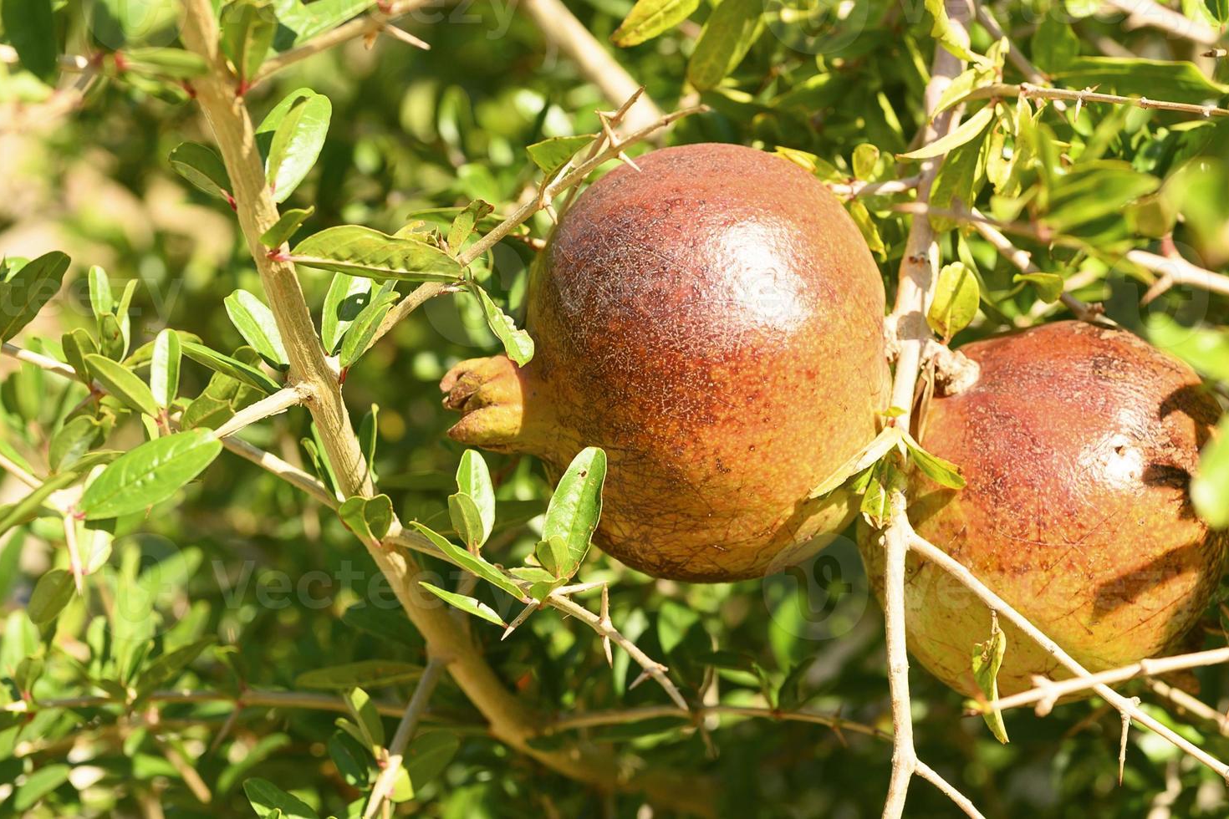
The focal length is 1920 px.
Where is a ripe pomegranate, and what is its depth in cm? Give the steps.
Position in the image: (695, 363)
Endpoints: (670, 579), (725, 146)
Size in pixels = sqrt((725 - 670)**2 + (579 - 146)**2) = 436 px
Real size ~ 7.6 cm
Distance = focal length * real size / size in pixels = 1920 * 7.6 / 436 = 33.5 cm
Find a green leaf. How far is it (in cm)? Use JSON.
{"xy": [1139, 77], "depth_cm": 33.8}
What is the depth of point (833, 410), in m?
0.336
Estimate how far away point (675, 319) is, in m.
0.324
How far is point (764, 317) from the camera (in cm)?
32.6
